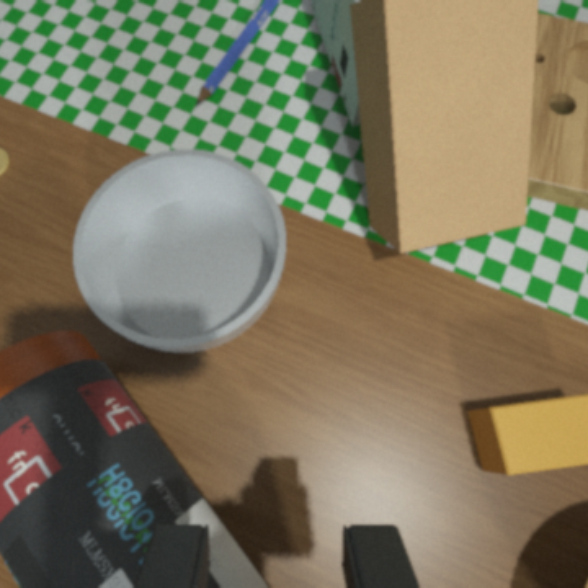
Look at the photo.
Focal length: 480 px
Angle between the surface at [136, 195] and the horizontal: 82°
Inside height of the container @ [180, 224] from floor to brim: 0.032 m
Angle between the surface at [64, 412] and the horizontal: 33°
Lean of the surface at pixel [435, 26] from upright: 47°
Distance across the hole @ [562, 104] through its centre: 0.014 m
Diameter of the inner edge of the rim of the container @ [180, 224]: 0.085 m
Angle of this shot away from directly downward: 17°
